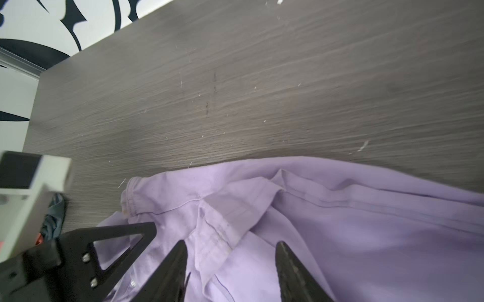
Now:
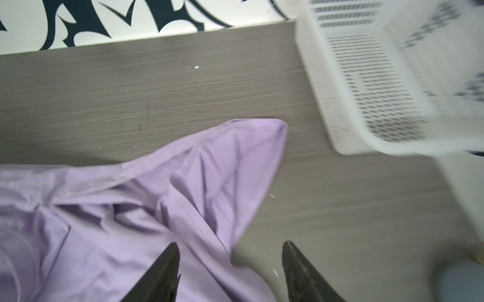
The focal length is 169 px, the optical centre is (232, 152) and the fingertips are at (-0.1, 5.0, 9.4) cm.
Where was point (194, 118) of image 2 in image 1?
[279, 88]
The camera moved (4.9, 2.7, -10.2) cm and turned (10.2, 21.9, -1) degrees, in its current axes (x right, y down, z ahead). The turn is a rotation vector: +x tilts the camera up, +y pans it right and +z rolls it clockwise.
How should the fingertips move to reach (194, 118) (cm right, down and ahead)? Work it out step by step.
Match in image 1: (279, 88)
Lens distortion: small
Corrected for the turn = (279, 88) rotated by (-10.2, -21.9, 1) degrees = (213, 122)
Parallax in x = 213 - 194 = 19 px
Pixels from centre = 213 - 232 = -19 px
Depth = (focal length × move right - pixels from centre × move ahead) / parallax = (169 × 4.9 - (-19) × (-10.2)) / 19 = (828.1 - 193.8) / 19 = 634.3 / 19 = 33.4 cm
Right of the camera ≈ -7.4 cm
Down from the camera ≈ -6.3 cm
From the fingertips = (right, down, depth) - fingertips = (-7.4, -6.3, 33.4) - (-0.1, 5.0, 9.4) = (-7.3, -11.3, 24.0) cm
Between the fingers? no
